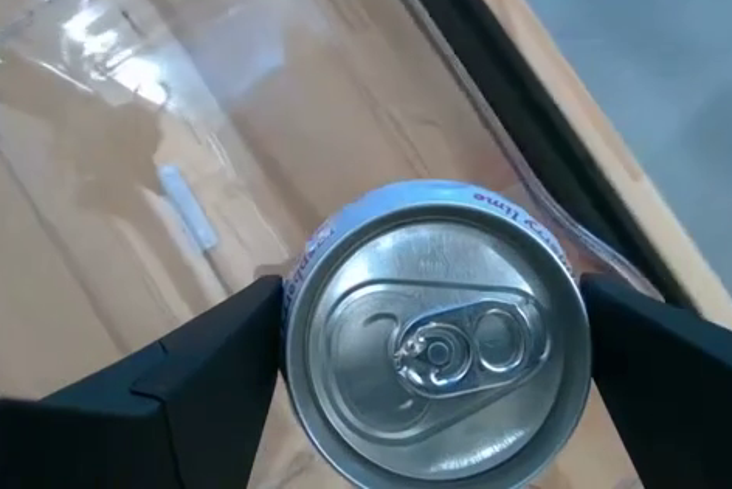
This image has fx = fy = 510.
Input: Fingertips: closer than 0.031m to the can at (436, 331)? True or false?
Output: true
